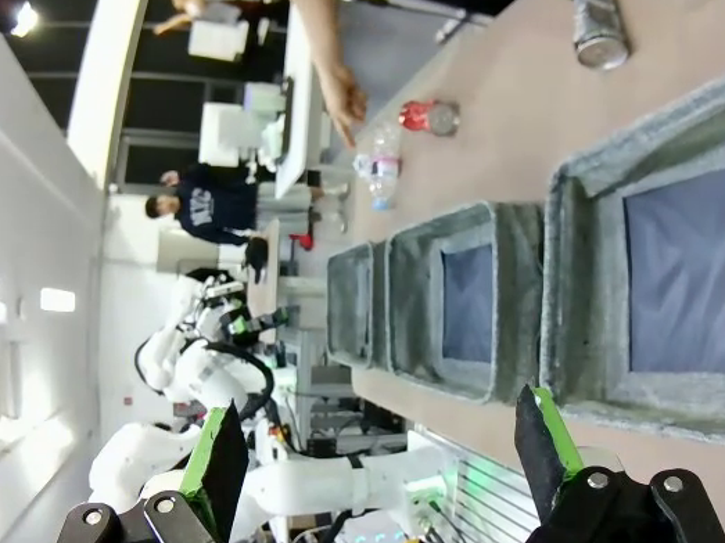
Operator: The point at (110, 349) and the point at (45, 74): which one is nearer to the camera? Answer in a sentence.
Robot: The point at (45, 74) sits closer.
Operator: What is the direct line distance between the point at (136, 93) and the point at (110, 349) (cm)? Tell me briefly.
Robot: Around 299cm, point to point.
Operator: Does the point at (96, 76) lie farther from the camera than the point at (10, 414)?
Robot: Yep.
